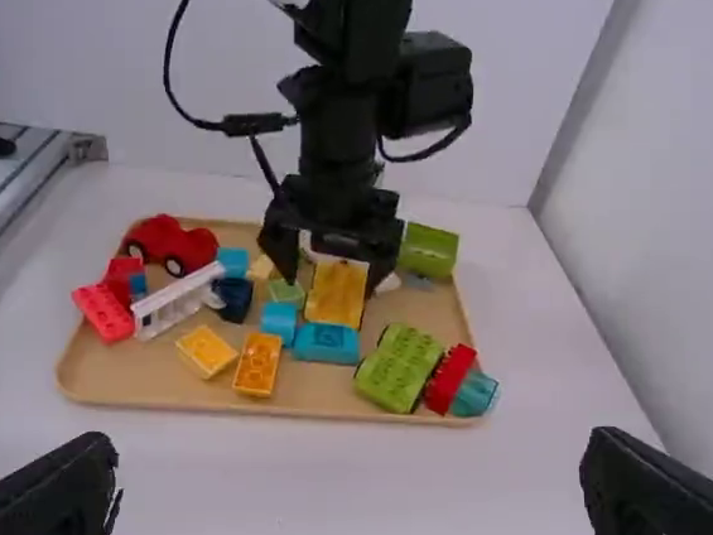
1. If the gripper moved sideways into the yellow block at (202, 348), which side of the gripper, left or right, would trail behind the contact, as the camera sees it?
right
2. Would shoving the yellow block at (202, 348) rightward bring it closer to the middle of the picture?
yes
